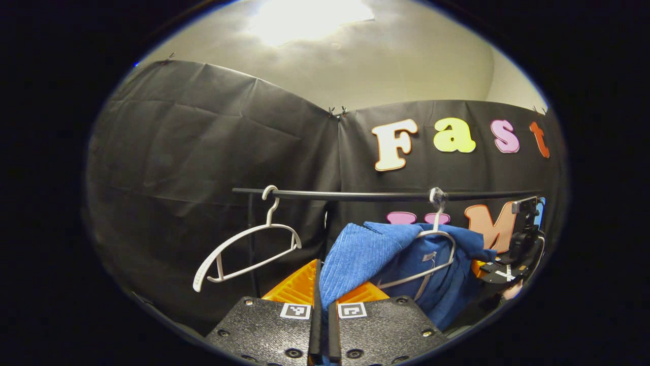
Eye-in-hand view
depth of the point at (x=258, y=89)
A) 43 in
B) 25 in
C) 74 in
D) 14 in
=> B)
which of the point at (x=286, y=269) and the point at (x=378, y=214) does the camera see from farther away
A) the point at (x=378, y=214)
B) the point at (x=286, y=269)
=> A)
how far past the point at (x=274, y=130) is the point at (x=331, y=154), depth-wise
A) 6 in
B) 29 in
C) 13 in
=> C)
